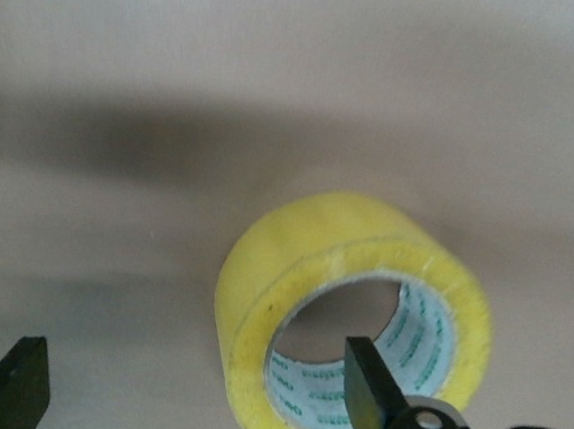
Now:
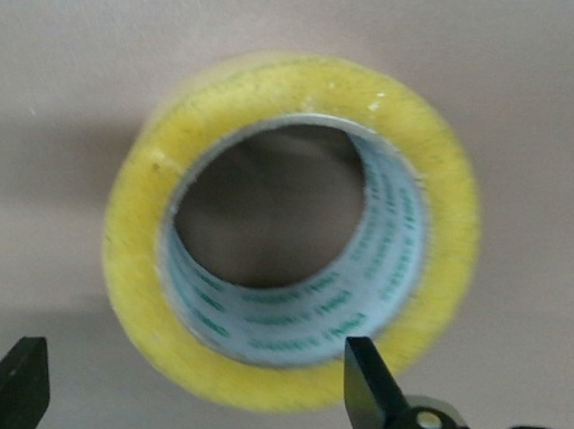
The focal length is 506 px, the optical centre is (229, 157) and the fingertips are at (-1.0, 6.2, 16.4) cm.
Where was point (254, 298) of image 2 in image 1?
[311, 373]
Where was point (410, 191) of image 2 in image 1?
[444, 319]
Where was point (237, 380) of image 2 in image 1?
out of view
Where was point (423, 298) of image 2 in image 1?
[447, 392]
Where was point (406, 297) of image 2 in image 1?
[434, 390]
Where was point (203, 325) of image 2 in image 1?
[286, 408]
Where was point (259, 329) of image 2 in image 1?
[321, 405]
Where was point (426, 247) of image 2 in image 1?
[452, 358]
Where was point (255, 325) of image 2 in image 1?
[317, 401]
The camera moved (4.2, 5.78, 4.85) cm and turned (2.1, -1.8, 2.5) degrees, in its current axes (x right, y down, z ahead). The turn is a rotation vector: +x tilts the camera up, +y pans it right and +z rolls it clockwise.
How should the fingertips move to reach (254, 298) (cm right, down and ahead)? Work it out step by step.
In image 1: (311, 373)
Lens distortion: small
With the camera's turn undone = (311, 373) rotated by (-2.1, 1.8, -2.5) degrees = (339, 392)
Shift in y = 392 - 298 = 94 px
Pixels from centre = 392 - 157 = 235 px
Depth = (focal length · move down - pixels from centre · move ahead) / shift = (506 · 5.78 - 235 · 4.85) / 94 = (2924.68 - 1139.75) / 94 = 1784.93 / 94 = 19.0 cm
Right of the camera = (x - centre x) · depth / focal length = (254 - 229) · 19.0 / 506 = 0.9 cm
Down from the camera = (y - centre y) · depth / focal length = (298 - 157) · 19.0 / 506 = 5.3 cm
From the fingertips = (right, down, depth) - fingertips = (0.9, 5.3, 19.0) - (-1.0, 6.2, 16.4) = (1.9, -0.9, 2.6) cm
Would closing now pinch that exact spot? no
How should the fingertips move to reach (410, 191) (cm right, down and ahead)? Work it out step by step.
In image 1: (444, 319)
Lens distortion: small
With the camera's turn undone = (444, 319) rotated by (-2.1, 1.8, -2.5) degrees = (473, 332)
Shift in y = 332 - 191 = 141 px
Pixels from centre = 332 - 157 = 175 px
Depth = (focal length · move down - pixels from centre · move ahead) / shift = (506 · 5.78 - 175 · 4.85) / 141 = (2924.68 - 848.75) / 141 = 2075.93 / 141 = 14.7 cm
Right of the camera = (x - centre x) · depth / focal length = (410 - 229) · 14.7 / 506 = 5.3 cm
Down from the camera = (y - centre y) · depth / focal length = (191 - 157) · 14.7 / 506 = 1.0 cm
From the fingertips = (right, down, depth) - fingertips = (5.3, 1.0, 14.7) - (-1.0, 6.2, 16.4) = (6.3, -5.2, -1.7) cm
Would closing now pinch that exact spot? no
